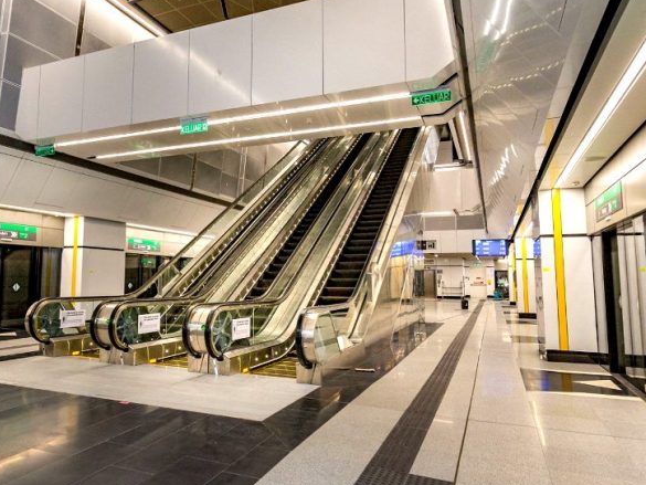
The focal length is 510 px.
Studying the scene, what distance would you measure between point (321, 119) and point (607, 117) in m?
4.17

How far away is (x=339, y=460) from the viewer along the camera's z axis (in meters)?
3.91

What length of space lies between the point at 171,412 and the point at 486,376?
4729 mm

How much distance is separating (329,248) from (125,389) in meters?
5.38

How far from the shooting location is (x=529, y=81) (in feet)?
17.6

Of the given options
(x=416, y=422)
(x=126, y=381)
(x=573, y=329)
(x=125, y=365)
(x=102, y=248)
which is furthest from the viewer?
(x=102, y=248)

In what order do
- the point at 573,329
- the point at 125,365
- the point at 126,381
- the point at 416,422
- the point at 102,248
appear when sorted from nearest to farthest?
the point at 416,422 → the point at 126,381 → the point at 125,365 → the point at 573,329 → the point at 102,248

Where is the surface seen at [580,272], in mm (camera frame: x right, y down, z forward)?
(4174, 482, 9218)

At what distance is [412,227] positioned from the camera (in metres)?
14.9

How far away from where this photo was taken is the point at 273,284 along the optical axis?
32.1 feet

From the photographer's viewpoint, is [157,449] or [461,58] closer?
[157,449]

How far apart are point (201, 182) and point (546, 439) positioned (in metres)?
12.2

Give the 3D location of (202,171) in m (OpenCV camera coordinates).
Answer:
(-3.70, -2.15, 14.99)

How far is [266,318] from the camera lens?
27.2 feet

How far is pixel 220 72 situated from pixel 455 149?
863 inches

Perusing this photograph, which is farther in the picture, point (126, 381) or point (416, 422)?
point (126, 381)

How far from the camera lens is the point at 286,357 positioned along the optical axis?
848cm

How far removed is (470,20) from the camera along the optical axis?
516cm

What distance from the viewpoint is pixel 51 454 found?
3.61 metres

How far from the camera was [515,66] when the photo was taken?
5.27 metres

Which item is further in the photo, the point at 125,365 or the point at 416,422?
the point at 125,365

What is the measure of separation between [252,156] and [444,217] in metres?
15.2

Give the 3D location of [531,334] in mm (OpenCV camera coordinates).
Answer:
(5219, 2337, 14107)
